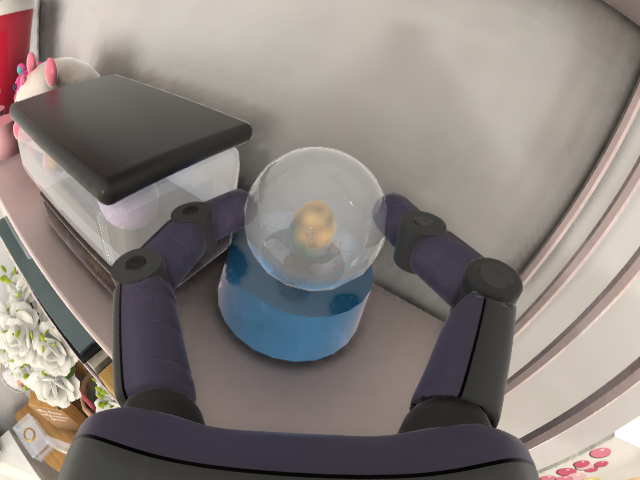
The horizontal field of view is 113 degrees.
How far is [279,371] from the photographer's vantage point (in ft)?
0.467

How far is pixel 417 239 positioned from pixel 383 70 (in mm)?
91

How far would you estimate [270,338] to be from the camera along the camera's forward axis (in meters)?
0.131

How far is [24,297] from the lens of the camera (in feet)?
1.448

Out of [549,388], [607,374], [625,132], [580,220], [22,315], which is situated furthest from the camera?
[22,315]

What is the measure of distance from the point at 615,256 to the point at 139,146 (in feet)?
0.772

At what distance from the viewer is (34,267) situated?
305mm

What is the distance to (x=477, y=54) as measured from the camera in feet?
0.387

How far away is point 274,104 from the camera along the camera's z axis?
0.593 ft

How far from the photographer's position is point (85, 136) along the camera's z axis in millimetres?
107

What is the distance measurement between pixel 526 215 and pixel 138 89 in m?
0.231

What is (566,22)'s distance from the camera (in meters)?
0.089

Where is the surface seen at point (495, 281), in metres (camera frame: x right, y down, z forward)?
(0.050, 0.012, 0.082)

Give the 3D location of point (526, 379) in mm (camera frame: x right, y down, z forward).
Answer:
(80, 54, 99)

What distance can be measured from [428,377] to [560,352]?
0.066 m

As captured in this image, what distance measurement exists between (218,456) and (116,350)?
43mm

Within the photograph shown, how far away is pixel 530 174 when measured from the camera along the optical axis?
132 millimetres

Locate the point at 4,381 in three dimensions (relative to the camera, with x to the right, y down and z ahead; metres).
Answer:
(-0.752, 0.337, 0.451)

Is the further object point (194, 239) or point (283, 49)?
point (283, 49)

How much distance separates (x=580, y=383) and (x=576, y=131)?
178 mm

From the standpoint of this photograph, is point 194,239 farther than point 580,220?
No

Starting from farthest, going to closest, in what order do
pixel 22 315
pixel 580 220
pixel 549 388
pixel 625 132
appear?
pixel 22 315 > pixel 549 388 > pixel 580 220 > pixel 625 132

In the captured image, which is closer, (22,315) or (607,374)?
(607,374)
